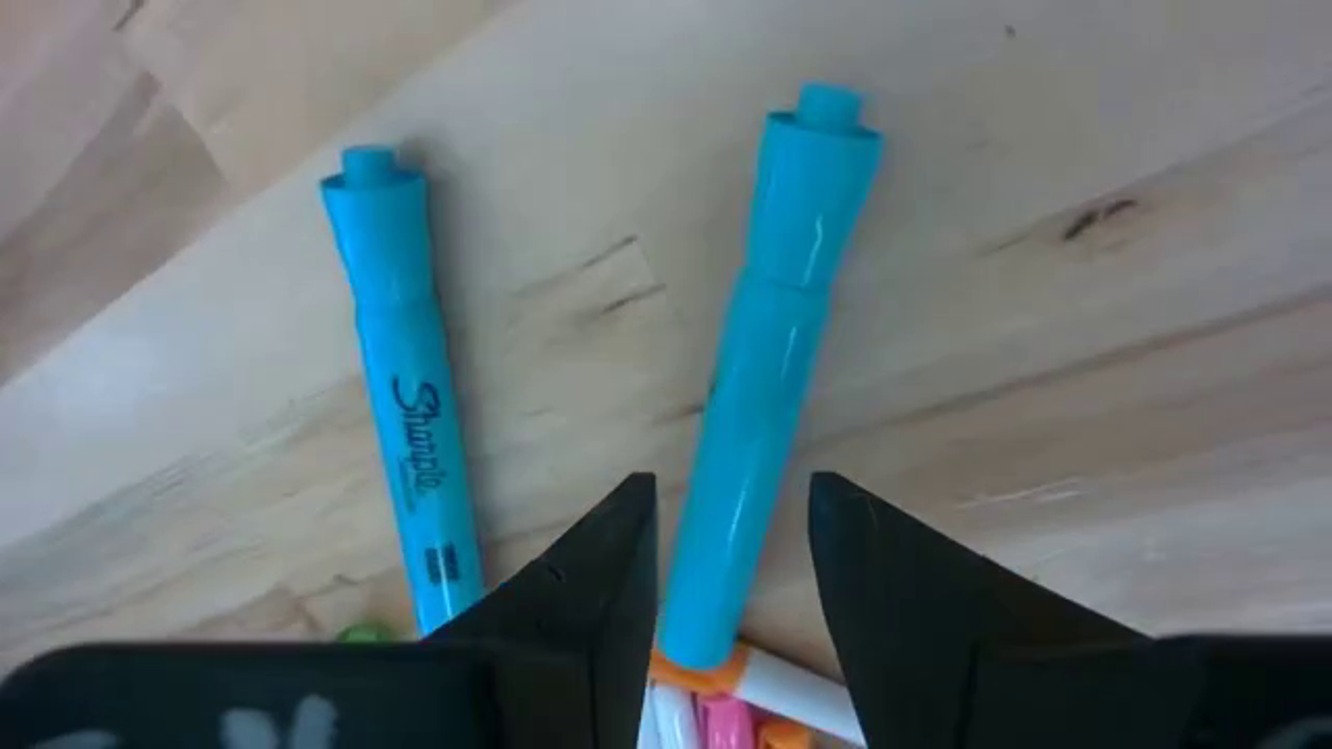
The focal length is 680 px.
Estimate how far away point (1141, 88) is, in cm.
9.5
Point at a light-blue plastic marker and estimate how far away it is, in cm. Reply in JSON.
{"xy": [821, 152], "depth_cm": 9.7}
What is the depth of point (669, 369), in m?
0.138
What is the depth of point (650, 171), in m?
0.120
